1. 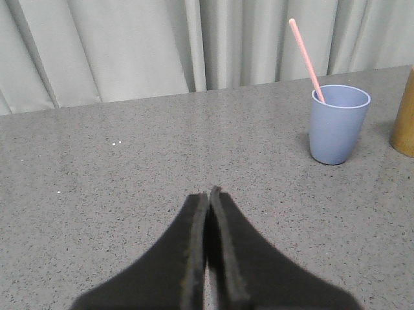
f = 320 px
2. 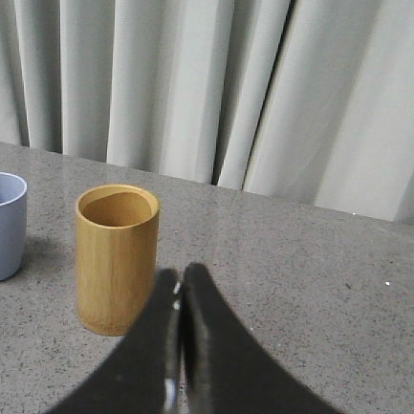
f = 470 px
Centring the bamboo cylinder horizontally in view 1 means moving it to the left.
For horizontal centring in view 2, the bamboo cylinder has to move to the right.
